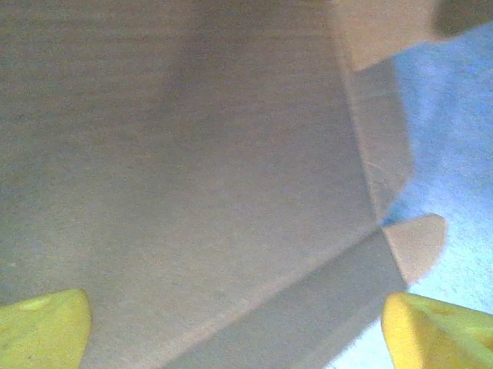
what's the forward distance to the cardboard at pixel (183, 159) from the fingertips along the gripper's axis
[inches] 2.7 in
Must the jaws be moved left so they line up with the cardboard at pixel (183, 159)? Yes
